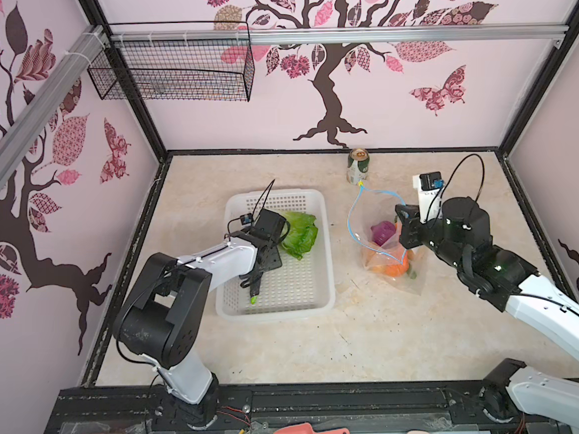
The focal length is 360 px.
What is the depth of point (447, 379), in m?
0.793
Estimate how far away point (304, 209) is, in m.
1.029
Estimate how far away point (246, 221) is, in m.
0.890
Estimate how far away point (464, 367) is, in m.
0.813
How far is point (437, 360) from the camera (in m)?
0.823
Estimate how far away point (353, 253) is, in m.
0.989
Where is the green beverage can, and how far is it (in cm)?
(361, 155), 107.5 cm
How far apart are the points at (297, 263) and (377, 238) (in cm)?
22.3
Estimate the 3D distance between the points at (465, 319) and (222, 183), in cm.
79.7
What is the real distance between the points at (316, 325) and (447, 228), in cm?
44.9
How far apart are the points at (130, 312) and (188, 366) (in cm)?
15.8
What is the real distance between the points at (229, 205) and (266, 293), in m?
0.255
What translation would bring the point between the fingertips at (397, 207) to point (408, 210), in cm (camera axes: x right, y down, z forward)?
0.9, 0.3, -6.4
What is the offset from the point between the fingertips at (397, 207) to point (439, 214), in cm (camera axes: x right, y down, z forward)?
6.2, 0.8, -8.6
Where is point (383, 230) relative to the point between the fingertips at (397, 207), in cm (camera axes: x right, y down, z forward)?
-0.4, 6.9, 14.7
